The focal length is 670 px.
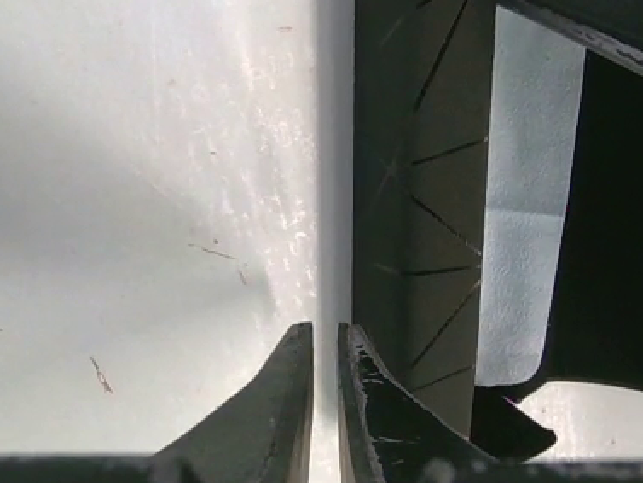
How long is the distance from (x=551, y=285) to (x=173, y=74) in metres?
0.119

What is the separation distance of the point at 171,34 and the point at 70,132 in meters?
0.030

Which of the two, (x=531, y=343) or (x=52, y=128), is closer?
(x=52, y=128)

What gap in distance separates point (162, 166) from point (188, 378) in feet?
0.173

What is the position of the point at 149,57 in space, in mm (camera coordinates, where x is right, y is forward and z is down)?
(-37, 142, -39)

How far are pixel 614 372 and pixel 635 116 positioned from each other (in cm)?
7.7

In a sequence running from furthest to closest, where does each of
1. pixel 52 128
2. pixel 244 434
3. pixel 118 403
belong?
pixel 118 403 → pixel 52 128 → pixel 244 434

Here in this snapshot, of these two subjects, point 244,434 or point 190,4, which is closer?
point 244,434

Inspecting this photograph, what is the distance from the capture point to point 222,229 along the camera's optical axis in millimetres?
159

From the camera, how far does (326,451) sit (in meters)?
0.188

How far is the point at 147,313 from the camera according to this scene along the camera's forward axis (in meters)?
0.156

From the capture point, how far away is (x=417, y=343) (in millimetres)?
160

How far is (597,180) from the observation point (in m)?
0.182

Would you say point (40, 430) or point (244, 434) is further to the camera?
point (40, 430)

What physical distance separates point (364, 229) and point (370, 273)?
0.037 feet

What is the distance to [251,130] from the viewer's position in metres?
0.156

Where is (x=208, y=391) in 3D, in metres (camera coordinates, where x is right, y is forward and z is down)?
(-0.028, 0.168, 0.038)

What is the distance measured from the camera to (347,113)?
0.540 ft

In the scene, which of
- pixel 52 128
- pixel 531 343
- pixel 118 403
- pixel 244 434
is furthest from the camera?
pixel 531 343

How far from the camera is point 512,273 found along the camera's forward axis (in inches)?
7.45

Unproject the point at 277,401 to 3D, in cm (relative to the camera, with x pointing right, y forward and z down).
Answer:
(-0.6, 9.7, 2.3)

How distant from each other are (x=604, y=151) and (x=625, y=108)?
0.48 inches

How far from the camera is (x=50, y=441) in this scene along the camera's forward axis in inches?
6.06
